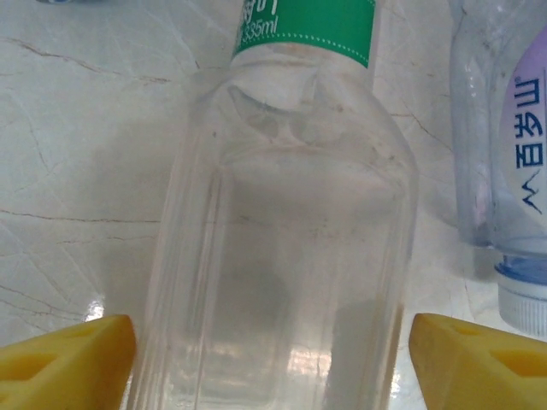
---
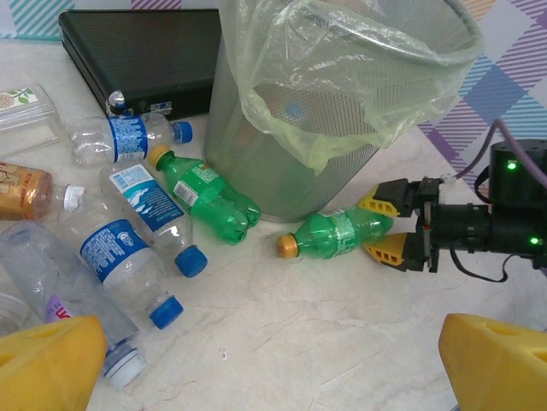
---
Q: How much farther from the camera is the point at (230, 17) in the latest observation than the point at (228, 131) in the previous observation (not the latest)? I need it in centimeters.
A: 17.2cm.
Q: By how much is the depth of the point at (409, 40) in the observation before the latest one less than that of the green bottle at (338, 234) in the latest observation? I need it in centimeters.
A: 29.9cm.
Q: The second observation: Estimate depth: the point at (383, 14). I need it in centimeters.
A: 42.4cm.
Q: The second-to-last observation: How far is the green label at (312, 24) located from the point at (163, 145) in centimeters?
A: 6.1cm.
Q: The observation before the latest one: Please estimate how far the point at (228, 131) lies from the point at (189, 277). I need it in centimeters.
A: 5.1cm.
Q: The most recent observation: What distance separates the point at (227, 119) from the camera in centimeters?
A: 38.4cm.
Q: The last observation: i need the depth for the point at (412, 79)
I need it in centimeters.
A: 26.7cm.
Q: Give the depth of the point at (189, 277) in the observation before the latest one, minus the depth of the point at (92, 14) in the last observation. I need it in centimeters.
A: -38.6cm.
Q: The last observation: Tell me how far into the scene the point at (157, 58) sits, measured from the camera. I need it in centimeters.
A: 49.0cm.
